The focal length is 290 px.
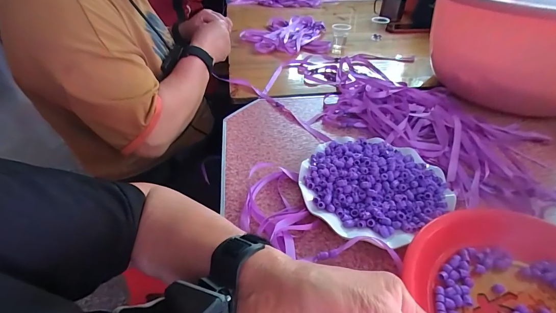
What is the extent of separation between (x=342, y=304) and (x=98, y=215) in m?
0.224

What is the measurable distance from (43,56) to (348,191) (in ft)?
1.516

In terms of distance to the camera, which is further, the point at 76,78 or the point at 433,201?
the point at 76,78

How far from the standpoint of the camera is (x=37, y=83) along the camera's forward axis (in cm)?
45.7

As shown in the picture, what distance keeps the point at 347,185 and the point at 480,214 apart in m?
0.146

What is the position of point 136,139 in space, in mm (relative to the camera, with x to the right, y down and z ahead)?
(-216, -26, 448)

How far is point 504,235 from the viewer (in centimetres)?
31.1

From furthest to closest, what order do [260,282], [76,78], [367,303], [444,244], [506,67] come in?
1. [506,67]
2. [76,78]
3. [444,244]
4. [260,282]
5. [367,303]

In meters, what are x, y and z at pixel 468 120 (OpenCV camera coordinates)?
(0.333, -0.063, 0.512)

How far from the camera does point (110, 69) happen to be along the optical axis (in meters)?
0.412

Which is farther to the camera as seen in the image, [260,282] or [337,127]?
[337,127]

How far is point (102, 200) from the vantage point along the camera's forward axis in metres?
0.278

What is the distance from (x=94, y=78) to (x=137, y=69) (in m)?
0.060

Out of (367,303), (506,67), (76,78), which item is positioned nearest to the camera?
(367,303)

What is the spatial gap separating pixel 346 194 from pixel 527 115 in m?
0.451

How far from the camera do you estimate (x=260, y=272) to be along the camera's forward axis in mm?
212

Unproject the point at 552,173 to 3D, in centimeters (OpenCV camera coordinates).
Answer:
(39.3, 2.4, 42.0)

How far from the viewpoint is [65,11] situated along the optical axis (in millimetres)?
402

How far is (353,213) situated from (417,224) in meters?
0.069

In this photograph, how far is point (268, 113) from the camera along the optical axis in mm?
542

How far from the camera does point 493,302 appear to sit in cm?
27.0

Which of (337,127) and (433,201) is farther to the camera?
(337,127)

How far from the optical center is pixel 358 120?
1.669 feet
